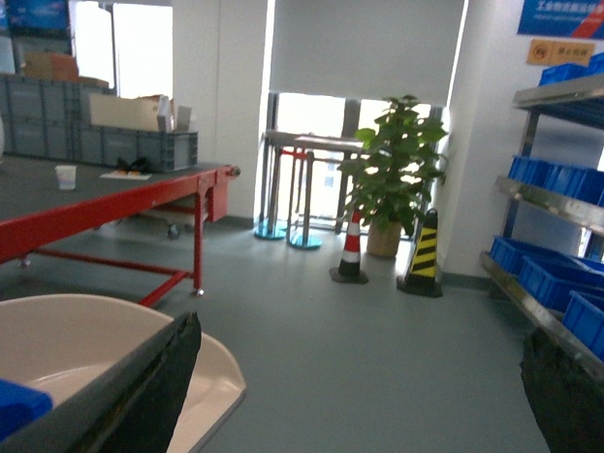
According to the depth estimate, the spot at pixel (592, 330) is 1.6m from the camera.
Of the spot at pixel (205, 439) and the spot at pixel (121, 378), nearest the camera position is the spot at pixel (121, 378).
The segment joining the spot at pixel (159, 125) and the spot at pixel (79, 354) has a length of 2.1m.
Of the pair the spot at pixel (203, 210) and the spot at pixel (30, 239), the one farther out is the spot at pixel (203, 210).
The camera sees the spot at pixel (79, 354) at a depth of 0.3m.
